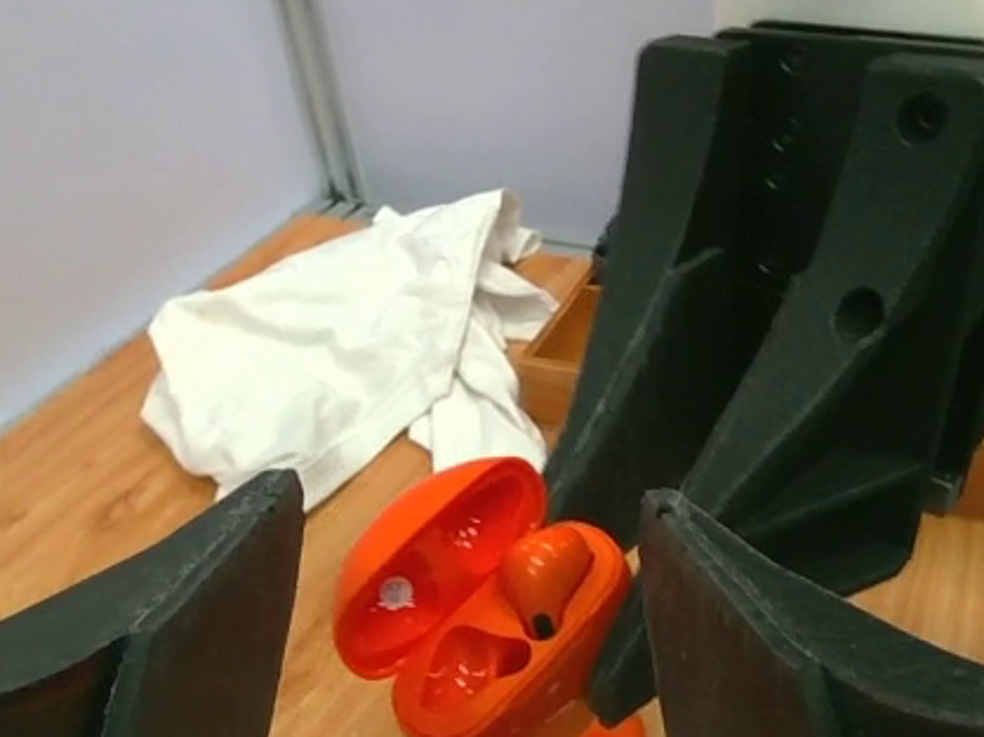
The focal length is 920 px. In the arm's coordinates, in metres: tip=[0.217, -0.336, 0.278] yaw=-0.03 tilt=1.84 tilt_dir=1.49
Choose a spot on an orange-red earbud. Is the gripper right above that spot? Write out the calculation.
Orange-red earbud: pixel (544, 566)
Going straight down, the gripper lands at: (480, 570)
Error right in the picture ≈ 0.011 m
Error up in the picture ≈ -0.004 m
Picture right, in the arm's axes = (cos(yaw), sin(yaw)) = (cos(-0.03), sin(-0.03)) = (1.000, -0.030)
Picture up, in the arm's axes = (-sin(yaw), cos(yaw)) = (0.030, 1.000)
Move = error right × picture right + error up × picture up = 0.011 × (1.000, -0.030) + (-0.004) × (0.030, 1.000) = (0.011, -0.004) m
New position = tip + move = (0.217, -0.336) + (0.011, -0.004) = (0.228, -0.340) m
Distance to move = √(0.011² + (-0.004)²) = 0.012 m
Lined up (within 0.02 m)? 0.012 < 0.02, so yes
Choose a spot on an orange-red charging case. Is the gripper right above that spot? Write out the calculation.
Orange-red charging case: pixel (488, 700)
Going straight down, the gripper lands at: (480, 570)
Error right in the picture ≈ 0.000 m
Error up in the picture ≈ -0.021 m
Picture right, in the arm's axes = (cos(yaw), sin(yaw)) = (cos(-0.03), sin(-0.03)) = (1.000, -0.030)
Picture up, in the arm's axes = (-sin(yaw), cos(yaw)) = (0.030, 1.000)
Move = error right × picture right + error up × picture up = 0.000 × (1.000, -0.030) + (-0.021) × (0.030, 1.000) = (-0.001, -0.021) m
New position = tip + move = (0.217, -0.336) + (-0.001, -0.021) = (0.216, -0.357) m
Distance to move = √((-0.001)² + (-0.021)²) = 0.021 m
Lined up (within 0.02 m)? 0.021 ≥ 0.02, so no
